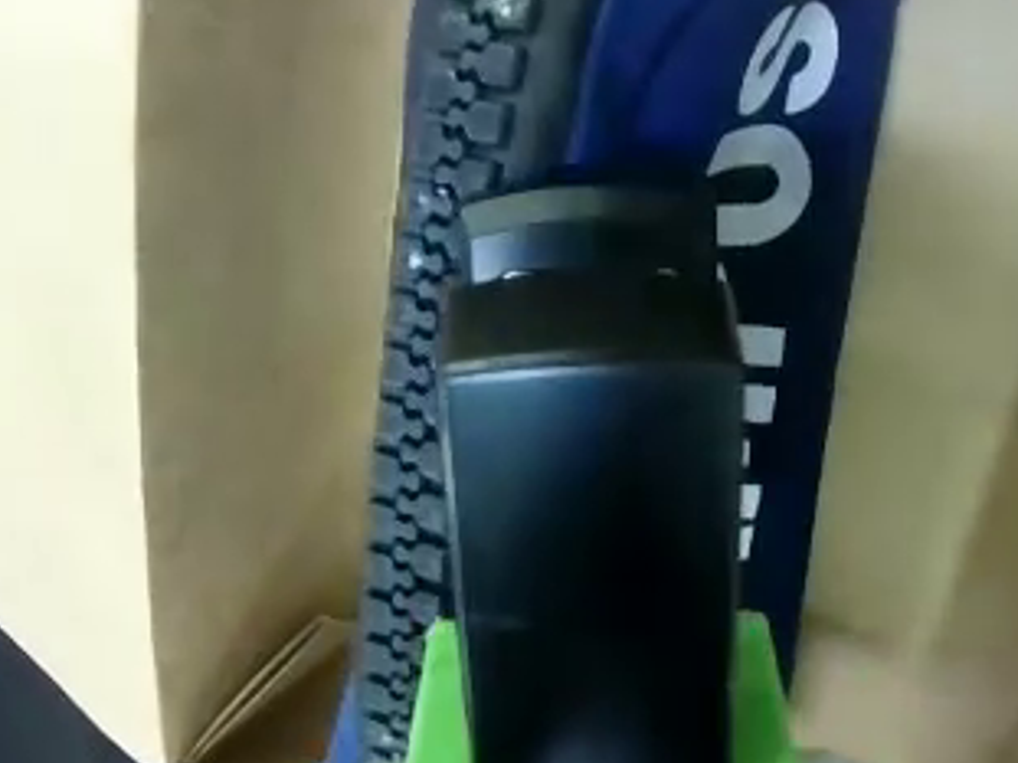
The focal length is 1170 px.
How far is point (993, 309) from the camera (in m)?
0.223
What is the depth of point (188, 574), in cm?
25.7
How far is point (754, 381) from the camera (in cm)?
22.1
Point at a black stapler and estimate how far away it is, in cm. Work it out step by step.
Location: (587, 574)
Edges: (459, 627), (734, 627)
Apparent size = 734 − 459 = 275 px
True size ≈ 2.6 cm
Depth = focal length × true size / apparent size = 1170 × 2.6 / 275 = 11.1 cm
